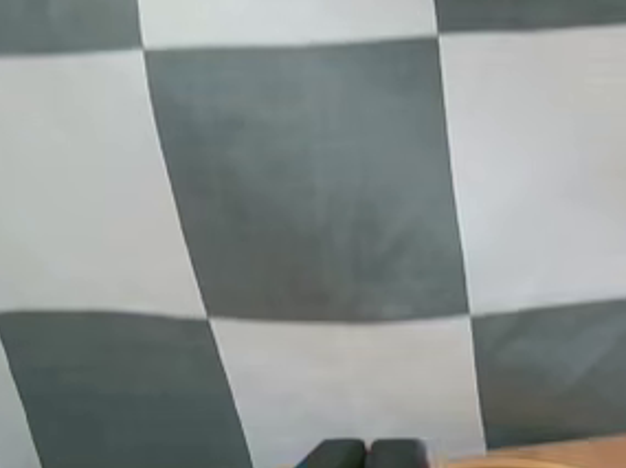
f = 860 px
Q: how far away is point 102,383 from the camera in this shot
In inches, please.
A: 22.4in
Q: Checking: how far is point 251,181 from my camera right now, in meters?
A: 0.479m
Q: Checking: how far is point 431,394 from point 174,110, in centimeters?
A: 21.1cm
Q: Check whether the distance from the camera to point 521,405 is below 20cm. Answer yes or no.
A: No
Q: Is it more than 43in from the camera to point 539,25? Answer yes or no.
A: No
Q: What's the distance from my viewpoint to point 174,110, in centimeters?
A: 47.9cm
